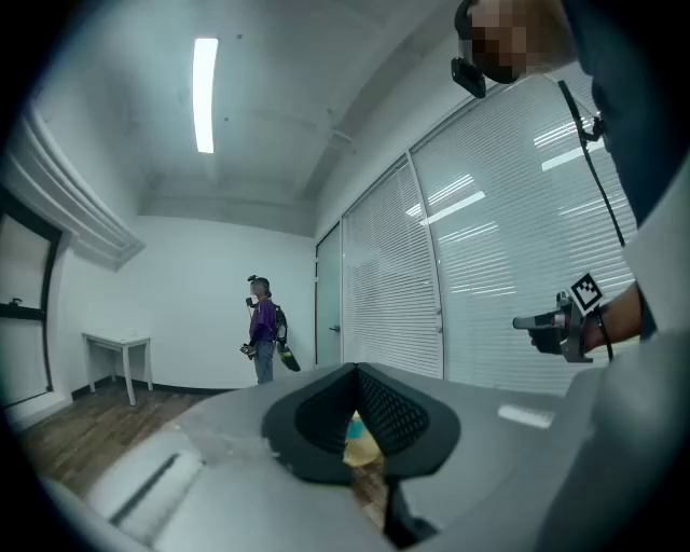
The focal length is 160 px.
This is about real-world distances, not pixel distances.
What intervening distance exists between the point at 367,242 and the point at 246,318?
189.6cm

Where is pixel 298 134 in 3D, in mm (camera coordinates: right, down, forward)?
(-661, -1912, 1671)

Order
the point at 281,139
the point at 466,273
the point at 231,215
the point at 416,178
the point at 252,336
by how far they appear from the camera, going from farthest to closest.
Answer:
the point at 231,215 → the point at 281,139 → the point at 252,336 → the point at 416,178 → the point at 466,273

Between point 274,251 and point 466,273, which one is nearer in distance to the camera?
point 466,273

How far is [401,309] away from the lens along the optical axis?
1.058m

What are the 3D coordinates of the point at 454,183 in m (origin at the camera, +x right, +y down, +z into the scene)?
(0.601, -0.543, 0.750)

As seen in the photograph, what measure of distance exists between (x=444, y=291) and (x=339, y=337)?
1.270m

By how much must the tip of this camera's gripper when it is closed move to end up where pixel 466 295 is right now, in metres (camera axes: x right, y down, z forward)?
(0.576, 0.030, 0.592)

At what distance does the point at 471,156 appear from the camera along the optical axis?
25.07 inches

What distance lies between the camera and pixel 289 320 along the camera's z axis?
2283 millimetres

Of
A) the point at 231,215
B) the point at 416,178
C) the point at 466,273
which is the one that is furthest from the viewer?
the point at 231,215

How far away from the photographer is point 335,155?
6.788 ft

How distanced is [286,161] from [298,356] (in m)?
2.981

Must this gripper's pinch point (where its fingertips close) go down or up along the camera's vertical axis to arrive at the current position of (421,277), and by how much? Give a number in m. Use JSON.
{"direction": "up", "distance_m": 0.063}

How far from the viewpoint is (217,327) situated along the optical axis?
5.906 ft

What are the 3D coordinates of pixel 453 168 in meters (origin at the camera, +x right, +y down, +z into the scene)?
(0.612, -0.646, 0.744)

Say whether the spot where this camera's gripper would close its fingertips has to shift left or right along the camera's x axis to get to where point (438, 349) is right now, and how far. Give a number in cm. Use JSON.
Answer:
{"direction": "right", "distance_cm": 48.6}

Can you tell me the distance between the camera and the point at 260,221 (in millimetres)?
2323

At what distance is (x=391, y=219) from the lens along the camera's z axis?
1192 mm

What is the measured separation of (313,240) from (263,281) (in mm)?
1270

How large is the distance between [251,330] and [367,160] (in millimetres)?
2130

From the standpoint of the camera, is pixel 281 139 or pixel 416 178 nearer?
pixel 416 178

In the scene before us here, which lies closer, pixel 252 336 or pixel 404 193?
pixel 404 193

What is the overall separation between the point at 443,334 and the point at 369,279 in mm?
753

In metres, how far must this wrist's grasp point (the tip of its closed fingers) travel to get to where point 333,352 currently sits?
1.925

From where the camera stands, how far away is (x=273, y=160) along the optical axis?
202.3 cm

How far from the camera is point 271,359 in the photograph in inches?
58.78
